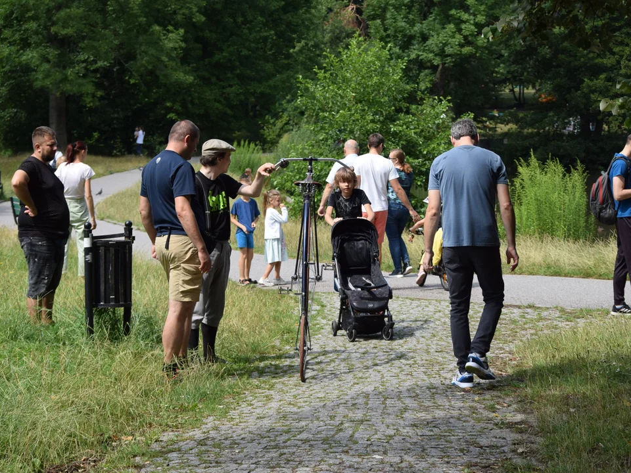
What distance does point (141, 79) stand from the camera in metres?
48.0

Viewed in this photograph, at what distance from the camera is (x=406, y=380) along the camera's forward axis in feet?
22.4

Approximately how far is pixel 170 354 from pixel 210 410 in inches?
36.4

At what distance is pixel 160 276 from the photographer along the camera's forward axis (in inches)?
453

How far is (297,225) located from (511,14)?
14.7 meters

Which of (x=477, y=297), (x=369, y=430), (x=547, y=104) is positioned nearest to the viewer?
(x=369, y=430)

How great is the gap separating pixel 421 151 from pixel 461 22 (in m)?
23.1

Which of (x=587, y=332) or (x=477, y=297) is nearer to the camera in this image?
(x=587, y=332)

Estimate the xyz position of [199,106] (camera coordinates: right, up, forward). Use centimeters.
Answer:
(-690, 776, 5034)

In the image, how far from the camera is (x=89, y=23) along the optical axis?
41507 mm

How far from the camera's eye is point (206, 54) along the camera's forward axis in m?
52.7

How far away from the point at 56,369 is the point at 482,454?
11.0 feet

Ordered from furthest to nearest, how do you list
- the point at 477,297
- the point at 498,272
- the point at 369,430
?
the point at 477,297, the point at 498,272, the point at 369,430

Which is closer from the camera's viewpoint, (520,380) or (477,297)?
(520,380)

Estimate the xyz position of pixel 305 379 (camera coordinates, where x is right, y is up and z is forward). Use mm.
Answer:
(-79, -1179, 6984)

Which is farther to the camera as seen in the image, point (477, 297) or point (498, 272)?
point (477, 297)

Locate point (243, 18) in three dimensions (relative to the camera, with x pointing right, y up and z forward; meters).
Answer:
(-4.42, 13.37, 51.98)

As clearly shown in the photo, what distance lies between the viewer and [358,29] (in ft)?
147

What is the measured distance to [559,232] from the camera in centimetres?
1631

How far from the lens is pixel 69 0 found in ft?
132

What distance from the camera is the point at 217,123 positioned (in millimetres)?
52376

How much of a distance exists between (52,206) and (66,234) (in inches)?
14.0

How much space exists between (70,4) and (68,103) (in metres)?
10.4
